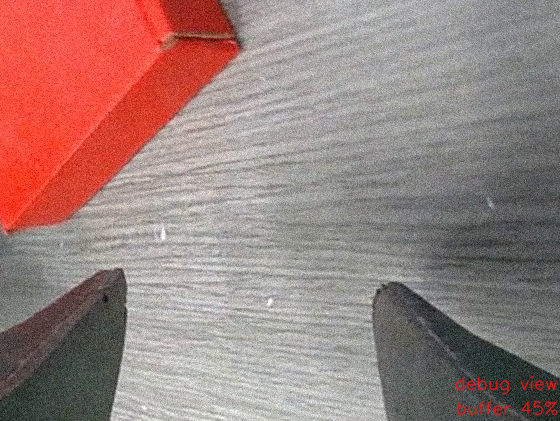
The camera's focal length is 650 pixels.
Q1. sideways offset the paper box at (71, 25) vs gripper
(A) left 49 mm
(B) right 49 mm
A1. (A)

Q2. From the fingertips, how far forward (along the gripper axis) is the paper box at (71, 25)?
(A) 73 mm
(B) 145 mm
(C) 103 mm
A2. (A)

